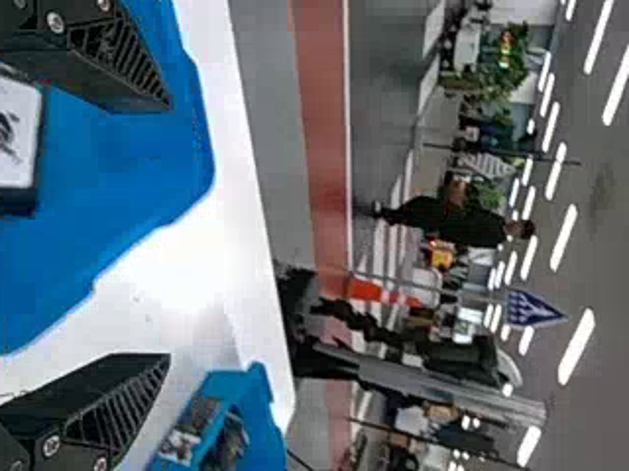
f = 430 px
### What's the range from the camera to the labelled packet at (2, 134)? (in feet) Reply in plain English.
In camera coordinates, the labelled packet at (2, 134) has a depth of 0.9 feet.

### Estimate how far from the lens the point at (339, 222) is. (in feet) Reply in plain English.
From where the picture was taken, the point at (339, 222) is about 12.3 feet away.

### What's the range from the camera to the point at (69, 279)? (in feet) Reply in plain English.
The range from the camera to the point at (69, 279) is 1.0 feet.

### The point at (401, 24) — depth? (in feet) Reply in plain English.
The point at (401, 24) appears at a camera distance of 15.7 feet.

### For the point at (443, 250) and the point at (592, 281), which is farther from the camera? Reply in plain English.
For the point at (443, 250) versus the point at (592, 281), the deeper object is the point at (443, 250).

